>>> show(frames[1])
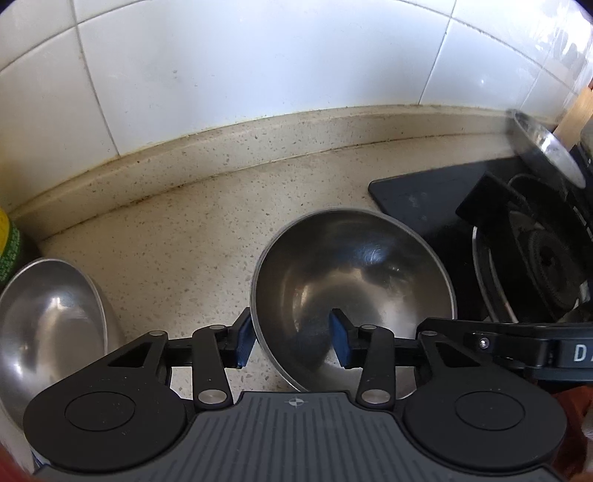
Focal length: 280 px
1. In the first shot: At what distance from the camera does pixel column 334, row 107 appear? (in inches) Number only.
9.7
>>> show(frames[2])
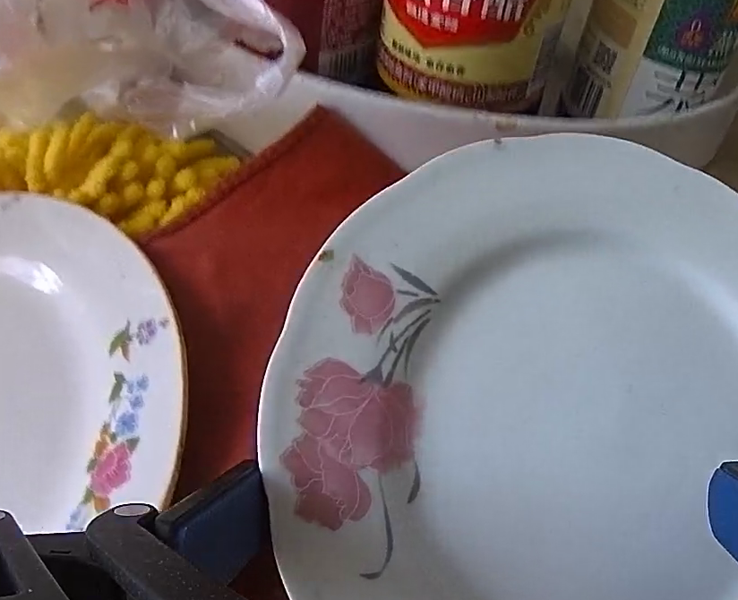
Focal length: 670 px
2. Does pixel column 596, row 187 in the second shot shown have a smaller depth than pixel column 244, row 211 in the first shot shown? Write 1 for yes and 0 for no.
1
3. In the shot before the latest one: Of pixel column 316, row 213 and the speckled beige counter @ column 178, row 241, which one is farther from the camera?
speckled beige counter @ column 178, row 241
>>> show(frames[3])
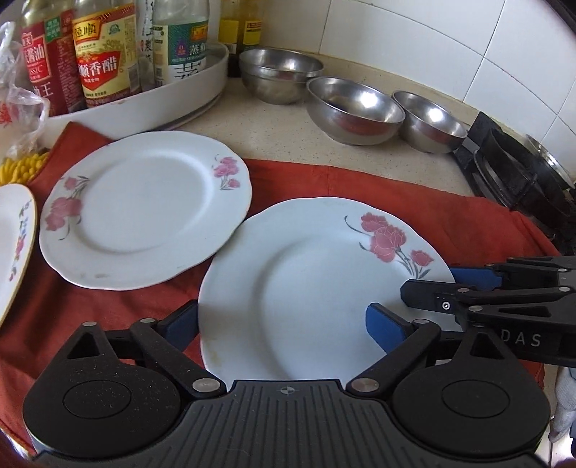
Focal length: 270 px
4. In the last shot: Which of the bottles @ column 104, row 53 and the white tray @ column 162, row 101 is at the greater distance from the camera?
white tray
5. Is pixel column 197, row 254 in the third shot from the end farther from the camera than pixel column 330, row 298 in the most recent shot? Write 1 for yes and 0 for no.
1
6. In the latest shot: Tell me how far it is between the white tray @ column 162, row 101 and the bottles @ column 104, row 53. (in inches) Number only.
3.3
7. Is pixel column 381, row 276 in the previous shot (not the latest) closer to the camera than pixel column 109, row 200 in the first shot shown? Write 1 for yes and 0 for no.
1
